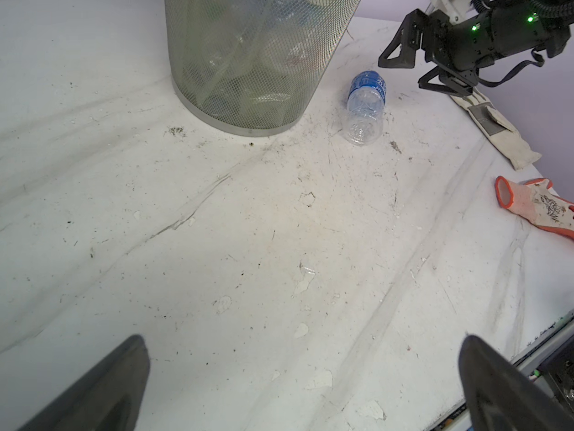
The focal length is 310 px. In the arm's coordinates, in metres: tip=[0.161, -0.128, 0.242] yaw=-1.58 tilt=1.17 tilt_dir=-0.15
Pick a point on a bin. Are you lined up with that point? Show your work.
Bin: at (258, 12)
Spot straight below the gripper: (216, 414)
Offset right in the image ≈ -0.030 m, after correcting for the viewing angle (in raw pixels, the point is right of the landing spot)
Offset up in the image ≈ 0.298 m
Image right, in the arm's axes = (cos(yaw), sin(yaw)) = (cos(-1.58), sin(-1.58)) = (-0.009, -1.000)
Image up, in the arm's axes = (-sin(yaw), cos(yaw)) = (1.000, -0.009)
Move = offset right × image right + offset up × image up = -0.030 × (-0.009, -1.000) + 0.298 × (1.000, -0.009) = (0.298, 0.027) m
Target = tip + move = (0.161, -0.128) + (0.298, 0.027) = (0.459, -0.101) m
Distance to move = √(0.298² + 0.027²) = 0.299 m
Lined up (within 0.02 m)? 0.299 ≥ 0.02, so no
